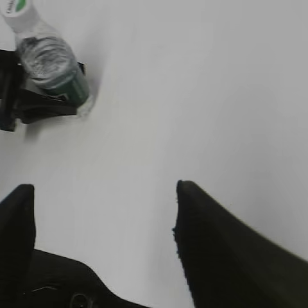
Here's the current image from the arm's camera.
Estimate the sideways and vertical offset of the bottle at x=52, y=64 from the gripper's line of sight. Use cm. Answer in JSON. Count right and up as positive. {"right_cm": -5.3, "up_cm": 0.8}
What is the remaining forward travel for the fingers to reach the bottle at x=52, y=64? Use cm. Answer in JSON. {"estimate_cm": 25.2}
